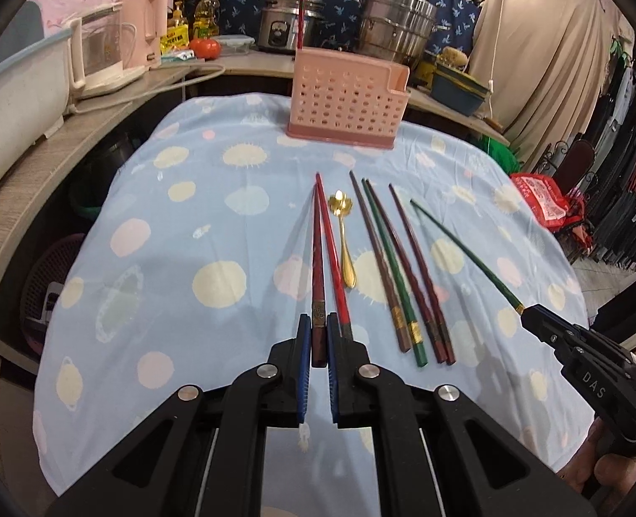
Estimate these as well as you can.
Question: i need the depth for the surface at x=108, y=189
(Unit: centimetres) No need to be exact.
Answer: ~45 cm.

Question: From the surface at x=108, y=189, how far is the surface at x=362, y=337, in centimetres? No need to be exact.
Answer: ~63 cm.

Question: If I'm looking through this camera, how far away is the surface at x=230, y=359, in centimetres? No need to be exact.
Answer: ~17 cm.

Question: Tell me whether the surface at x=459, y=402 is closer to the camera than the surface at x=141, y=235.
Answer: Yes.

